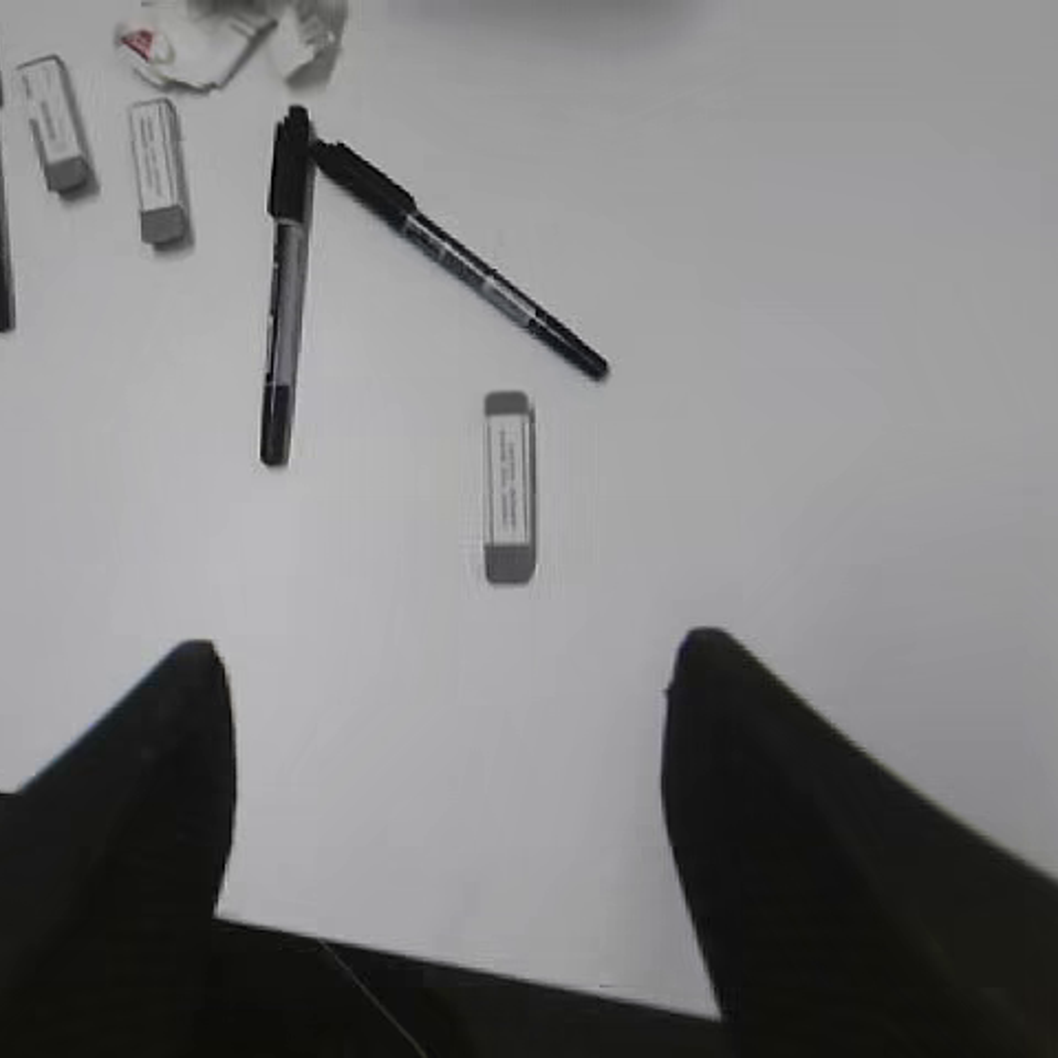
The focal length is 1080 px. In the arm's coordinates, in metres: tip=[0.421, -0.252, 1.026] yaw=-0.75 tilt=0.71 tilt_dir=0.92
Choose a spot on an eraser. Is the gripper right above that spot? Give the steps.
Eraser: pixel (510, 486)
Going straight down, the gripper lands at: (503, 772)
Gap right in the picture ≈ 0.005 m
Gap up in the picture ≈ 0.094 m
Picture right, in the arm's axes = (cos(yaw), sin(yaw)) = (cos(-0.75), sin(-0.75)) = (0.732, -0.682)
Picture up, in the arm's axes = (-sin(yaw), cos(yaw)) = (0.682, 0.732)
Move = gap right × picture right + gap up × picture up = 0.005 × (0.732, -0.682) + 0.094 × (0.682, 0.732) = (0.068, 0.065) m
Goal = tip + move = (0.421, -0.252) + (0.068, 0.065) = (0.489, -0.187) m
Distance to move = √(0.068² + 0.065²) = 0.094 m
Lined up (within 0.02 m)? 0.094 ≥ 0.02, so no
